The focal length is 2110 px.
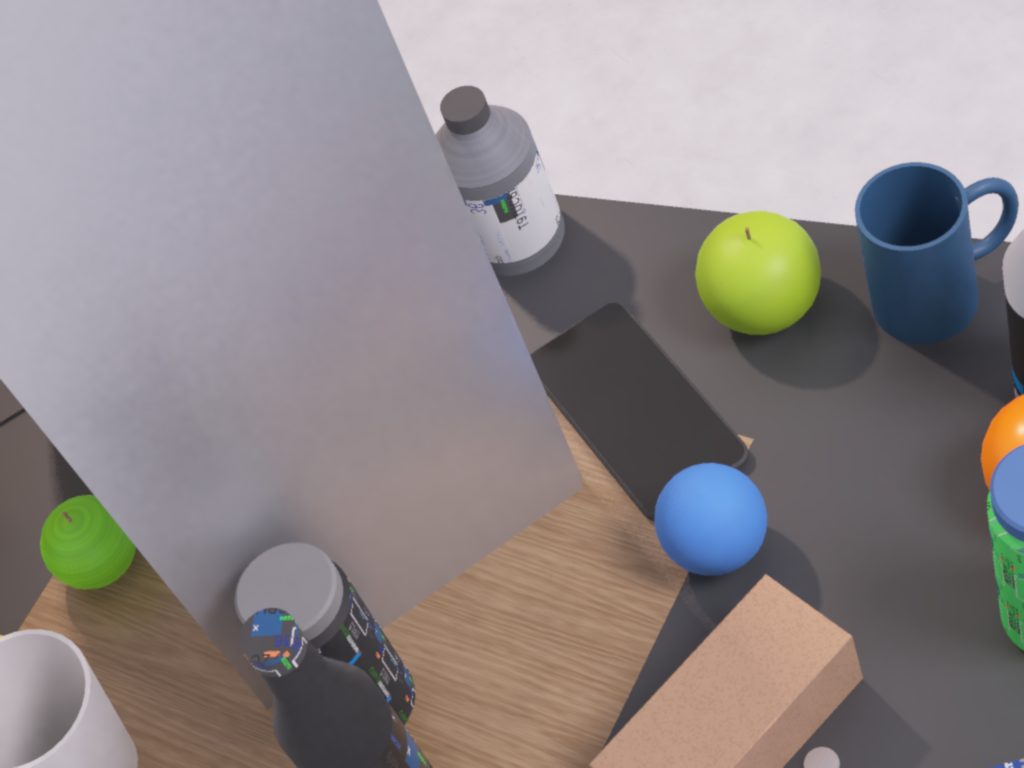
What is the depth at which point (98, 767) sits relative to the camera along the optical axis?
124.0 centimetres

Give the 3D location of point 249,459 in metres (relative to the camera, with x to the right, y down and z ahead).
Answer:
(-0.141, 0.041, 1.130)

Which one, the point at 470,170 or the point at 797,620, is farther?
the point at 470,170

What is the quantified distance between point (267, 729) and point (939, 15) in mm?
1334

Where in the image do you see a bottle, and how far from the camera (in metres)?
(324, 702), 1.084 metres

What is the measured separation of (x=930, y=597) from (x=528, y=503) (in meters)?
0.251

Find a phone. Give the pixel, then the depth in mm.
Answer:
(633, 404), 1340 mm

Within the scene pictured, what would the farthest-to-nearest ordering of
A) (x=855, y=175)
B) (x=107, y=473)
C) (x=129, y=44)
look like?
(x=855, y=175) > (x=107, y=473) > (x=129, y=44)

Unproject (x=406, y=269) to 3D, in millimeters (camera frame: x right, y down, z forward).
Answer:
(-55, -60, 1100)

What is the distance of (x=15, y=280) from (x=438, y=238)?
9.27 inches

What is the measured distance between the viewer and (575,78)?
7.807 ft

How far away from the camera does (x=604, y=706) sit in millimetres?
1238

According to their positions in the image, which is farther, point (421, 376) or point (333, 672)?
point (421, 376)

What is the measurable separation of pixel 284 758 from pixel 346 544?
14.6cm

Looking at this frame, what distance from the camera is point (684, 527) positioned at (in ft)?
4.013

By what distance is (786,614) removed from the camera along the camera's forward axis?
118.1cm

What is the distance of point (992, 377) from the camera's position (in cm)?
129.6

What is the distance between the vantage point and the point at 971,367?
130.4 cm

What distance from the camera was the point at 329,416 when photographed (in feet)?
3.752
